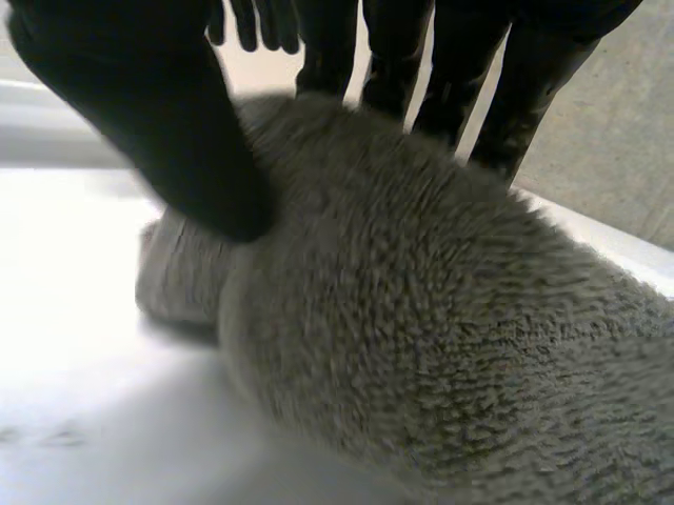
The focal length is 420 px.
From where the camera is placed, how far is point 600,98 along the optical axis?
57.3cm

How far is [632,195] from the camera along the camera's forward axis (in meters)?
0.561

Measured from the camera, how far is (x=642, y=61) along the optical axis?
1.757 feet

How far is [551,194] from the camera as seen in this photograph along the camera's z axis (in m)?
0.634

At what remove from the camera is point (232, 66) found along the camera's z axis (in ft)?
2.134

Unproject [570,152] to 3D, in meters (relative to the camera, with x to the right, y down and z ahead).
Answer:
(0.350, -0.144, 0.609)

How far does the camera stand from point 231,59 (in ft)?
2.114

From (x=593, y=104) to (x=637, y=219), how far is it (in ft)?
0.563

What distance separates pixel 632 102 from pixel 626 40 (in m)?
0.082

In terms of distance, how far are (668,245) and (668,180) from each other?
85 millimetres

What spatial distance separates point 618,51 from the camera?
552 mm

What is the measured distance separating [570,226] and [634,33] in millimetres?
267

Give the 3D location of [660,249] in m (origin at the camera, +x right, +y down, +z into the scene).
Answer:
(0.426, 0.001, 0.534)

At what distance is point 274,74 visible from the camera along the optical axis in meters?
0.702

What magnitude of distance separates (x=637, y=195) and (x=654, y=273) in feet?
0.515

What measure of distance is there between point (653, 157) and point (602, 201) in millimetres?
79

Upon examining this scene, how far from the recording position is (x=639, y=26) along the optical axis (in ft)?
1.750

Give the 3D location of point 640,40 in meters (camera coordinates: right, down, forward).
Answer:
(0.400, -0.272, 0.534)
